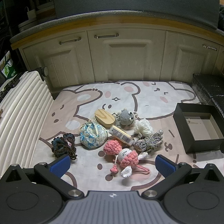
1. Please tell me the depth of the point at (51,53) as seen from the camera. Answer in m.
0.464
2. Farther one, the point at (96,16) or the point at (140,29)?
point at (140,29)
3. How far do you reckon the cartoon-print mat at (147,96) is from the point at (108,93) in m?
0.164
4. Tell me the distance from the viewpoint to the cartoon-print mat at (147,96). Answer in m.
0.515
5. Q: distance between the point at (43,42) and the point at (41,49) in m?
0.031
